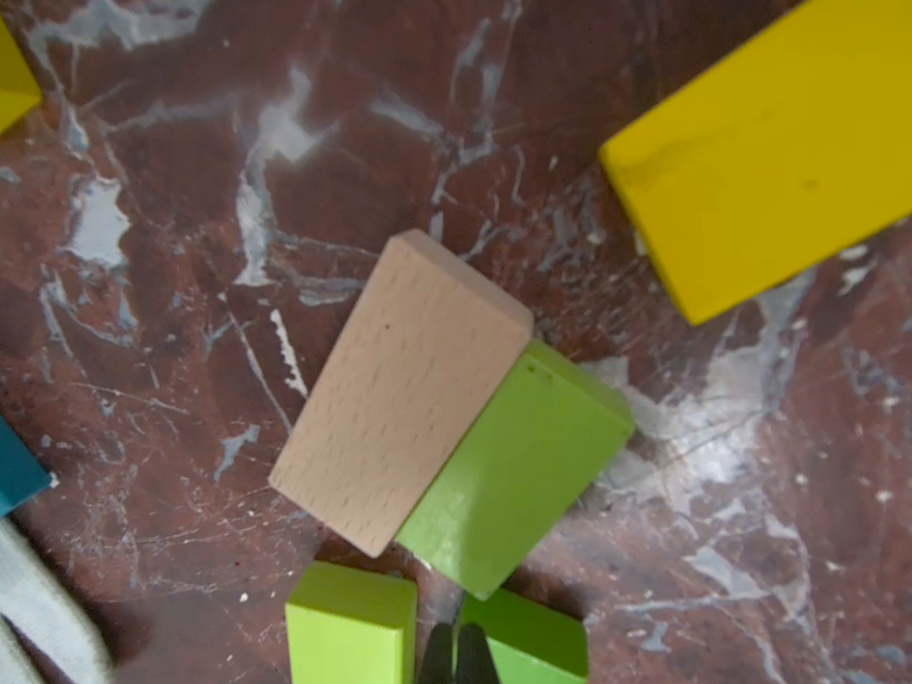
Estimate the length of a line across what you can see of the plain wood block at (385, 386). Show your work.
True size ≈ 2.9 cm
Edges: (333, 350), (461, 438)
Size in pixels = √((461 − 333)² + (438 − 350)²) = 155 px
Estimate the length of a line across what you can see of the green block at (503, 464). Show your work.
True size ≈ 2.4 cm
Edges: (464, 437), (567, 509)
Size in pixels = √((567 − 464)² + (509 − 437)²) = 126 px
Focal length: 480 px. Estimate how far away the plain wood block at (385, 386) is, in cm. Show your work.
Distance from the camera = focal length × true size / size in pixels = 480 × 2.9 / 155 = 9.0 cm
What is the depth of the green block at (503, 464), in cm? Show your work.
Distance from the camera = focal length × true size / size in pixels = 480 × 2.4 / 126 = 9.1 cm
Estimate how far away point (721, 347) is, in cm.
9.0
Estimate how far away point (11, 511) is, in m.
0.135
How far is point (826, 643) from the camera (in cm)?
10.6
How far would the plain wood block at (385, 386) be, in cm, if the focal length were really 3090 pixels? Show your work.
Distance from the camera = focal length × true size / size in pixels = 3090 × 2.9 / 155 = 57.8 cm
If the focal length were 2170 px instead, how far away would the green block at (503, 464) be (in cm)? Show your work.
Distance from the camera = focal length × true size / size in pixels = 2170 × 2.4 / 126 = 41.3 cm
